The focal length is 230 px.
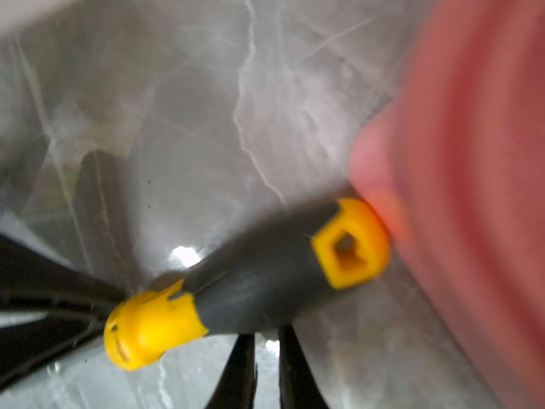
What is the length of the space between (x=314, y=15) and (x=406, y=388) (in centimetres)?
14.7

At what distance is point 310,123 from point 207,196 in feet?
0.17

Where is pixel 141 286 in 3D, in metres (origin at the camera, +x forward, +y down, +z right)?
(0.108, 0.036, -0.063)

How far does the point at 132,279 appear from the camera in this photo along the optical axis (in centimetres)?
10.8

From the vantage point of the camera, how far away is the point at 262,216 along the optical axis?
0.10m

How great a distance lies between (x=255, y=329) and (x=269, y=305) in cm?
1.2

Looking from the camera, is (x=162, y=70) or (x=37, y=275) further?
(x=162, y=70)

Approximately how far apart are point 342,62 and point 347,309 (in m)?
0.09

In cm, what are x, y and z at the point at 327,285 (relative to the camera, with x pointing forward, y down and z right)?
(7.6, 2.5, 1.8)

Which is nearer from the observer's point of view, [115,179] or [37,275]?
[37,275]

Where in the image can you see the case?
[504,177]

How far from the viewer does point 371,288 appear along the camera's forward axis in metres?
0.10

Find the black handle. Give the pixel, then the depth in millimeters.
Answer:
(256,279), 76 millimeters

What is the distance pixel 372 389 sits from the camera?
0.10 m

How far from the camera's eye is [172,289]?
8.6 cm

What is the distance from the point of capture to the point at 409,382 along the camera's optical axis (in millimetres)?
100

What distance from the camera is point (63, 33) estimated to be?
9.8cm

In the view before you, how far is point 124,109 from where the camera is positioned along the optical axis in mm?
99

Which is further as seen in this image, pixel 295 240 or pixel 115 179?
pixel 115 179
